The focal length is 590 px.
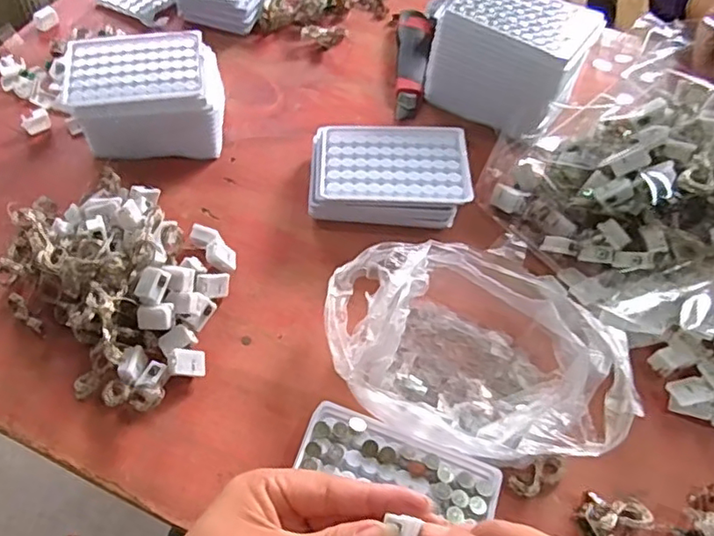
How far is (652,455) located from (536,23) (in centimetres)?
39.4

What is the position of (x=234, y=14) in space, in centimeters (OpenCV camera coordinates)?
(-14.5, -29.3, 68.8)

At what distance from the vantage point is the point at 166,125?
55.0 centimetres

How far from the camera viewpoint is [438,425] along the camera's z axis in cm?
41.2

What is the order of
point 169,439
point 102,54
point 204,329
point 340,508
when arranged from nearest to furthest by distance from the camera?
point 340,508, point 169,439, point 204,329, point 102,54

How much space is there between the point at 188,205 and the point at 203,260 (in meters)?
0.079

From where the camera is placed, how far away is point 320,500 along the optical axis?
0.272 m

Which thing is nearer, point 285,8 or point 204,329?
point 204,329

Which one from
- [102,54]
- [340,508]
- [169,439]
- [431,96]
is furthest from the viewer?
[431,96]

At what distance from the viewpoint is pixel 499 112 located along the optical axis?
62.0cm

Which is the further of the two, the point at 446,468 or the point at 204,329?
the point at 204,329

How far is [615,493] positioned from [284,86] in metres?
0.499

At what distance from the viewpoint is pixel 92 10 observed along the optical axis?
706 millimetres

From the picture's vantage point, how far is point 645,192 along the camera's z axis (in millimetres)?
536

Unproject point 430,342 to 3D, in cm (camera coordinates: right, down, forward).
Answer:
(5.7, 6.1, 49.3)

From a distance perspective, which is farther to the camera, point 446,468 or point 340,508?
point 446,468

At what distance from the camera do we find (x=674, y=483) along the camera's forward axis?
1.479ft

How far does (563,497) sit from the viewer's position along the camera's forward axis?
428 millimetres

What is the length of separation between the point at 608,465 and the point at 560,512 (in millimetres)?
54

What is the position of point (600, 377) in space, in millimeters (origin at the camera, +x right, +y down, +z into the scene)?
(165, 77, 439)

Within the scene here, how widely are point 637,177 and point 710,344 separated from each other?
0.145 m

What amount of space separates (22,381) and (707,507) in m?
0.489

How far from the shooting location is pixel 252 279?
504 millimetres
